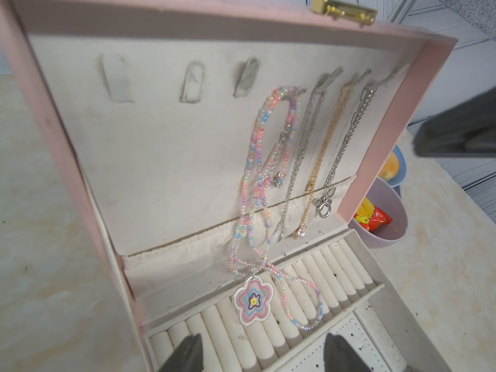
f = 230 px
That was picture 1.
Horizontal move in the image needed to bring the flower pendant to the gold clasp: right.
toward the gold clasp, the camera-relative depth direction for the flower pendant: closer
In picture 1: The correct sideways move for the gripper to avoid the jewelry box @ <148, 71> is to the right.
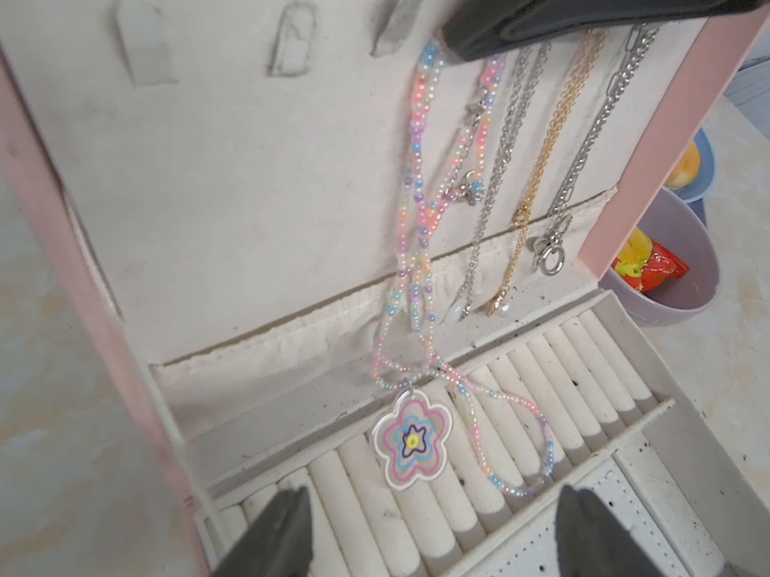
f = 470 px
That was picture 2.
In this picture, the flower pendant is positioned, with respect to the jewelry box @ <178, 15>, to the right.
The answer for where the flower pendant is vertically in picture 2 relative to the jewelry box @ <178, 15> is down.
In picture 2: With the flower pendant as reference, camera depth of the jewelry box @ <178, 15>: closer.
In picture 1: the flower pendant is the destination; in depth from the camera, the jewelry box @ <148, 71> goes farther
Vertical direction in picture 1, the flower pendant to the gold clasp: up.
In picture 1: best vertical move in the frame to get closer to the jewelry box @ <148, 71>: up
